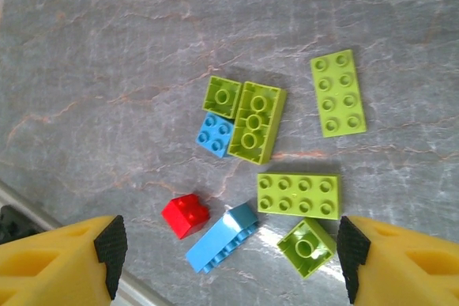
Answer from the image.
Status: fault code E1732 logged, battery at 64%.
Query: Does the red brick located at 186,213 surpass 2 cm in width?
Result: yes
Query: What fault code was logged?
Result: E1732
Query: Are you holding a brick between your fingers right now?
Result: No, nothing is gripped.
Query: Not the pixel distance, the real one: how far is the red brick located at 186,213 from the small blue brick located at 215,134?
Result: 7.6 cm
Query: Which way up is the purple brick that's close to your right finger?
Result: It's green, not purple, and its hollow underside is showing.
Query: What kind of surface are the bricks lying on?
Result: They're on a grey, marble-patterned surface with pale and brownish veins.
